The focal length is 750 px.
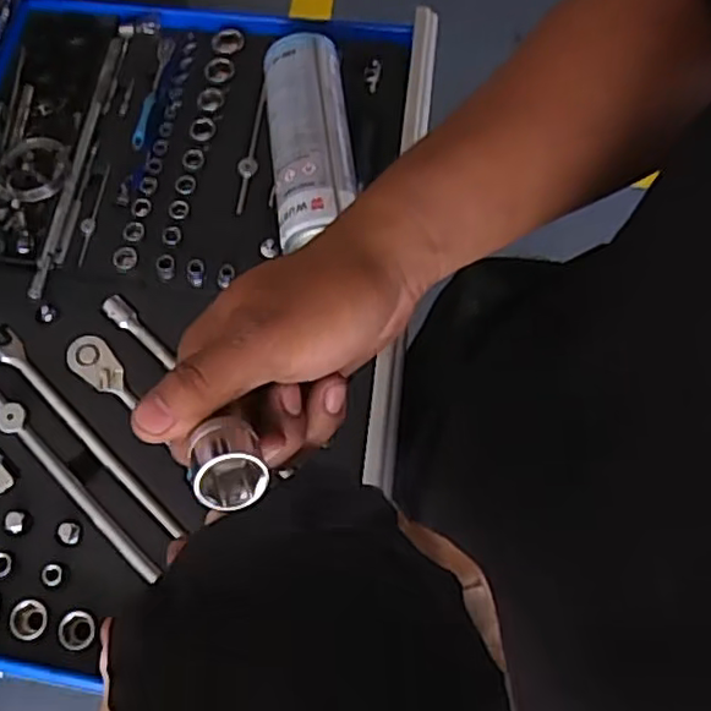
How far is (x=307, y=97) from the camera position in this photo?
597 millimetres

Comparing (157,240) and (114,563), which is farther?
(157,240)

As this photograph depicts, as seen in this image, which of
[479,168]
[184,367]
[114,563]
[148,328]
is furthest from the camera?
[148,328]

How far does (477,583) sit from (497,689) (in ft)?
0.143

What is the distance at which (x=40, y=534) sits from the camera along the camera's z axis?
0.516 meters

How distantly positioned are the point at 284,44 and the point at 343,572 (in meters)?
0.465

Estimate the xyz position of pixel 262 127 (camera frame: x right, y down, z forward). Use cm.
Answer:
(-8.7, -21.1, 67.7)

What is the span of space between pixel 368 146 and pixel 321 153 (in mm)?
96

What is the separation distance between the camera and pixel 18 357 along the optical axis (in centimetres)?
56.9

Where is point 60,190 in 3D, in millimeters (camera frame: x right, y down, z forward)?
(-250, -141, 603)

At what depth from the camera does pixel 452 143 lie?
13.52 inches

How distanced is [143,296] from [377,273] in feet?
1.152

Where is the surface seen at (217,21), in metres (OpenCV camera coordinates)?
(-0.134, -0.324, 0.697)

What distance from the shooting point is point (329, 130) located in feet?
1.939

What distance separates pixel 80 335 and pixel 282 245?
0.578 feet

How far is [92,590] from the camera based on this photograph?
0.503 m

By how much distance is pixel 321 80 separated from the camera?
2.012 ft

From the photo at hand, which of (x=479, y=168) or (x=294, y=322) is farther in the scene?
(x=479, y=168)

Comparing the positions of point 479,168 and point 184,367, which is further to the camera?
point 479,168

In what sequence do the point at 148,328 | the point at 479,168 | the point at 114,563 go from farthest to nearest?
the point at 148,328
the point at 114,563
the point at 479,168

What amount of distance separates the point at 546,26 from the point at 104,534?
1.394ft

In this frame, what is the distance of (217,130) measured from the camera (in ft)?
2.169

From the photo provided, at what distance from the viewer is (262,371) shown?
0.285m
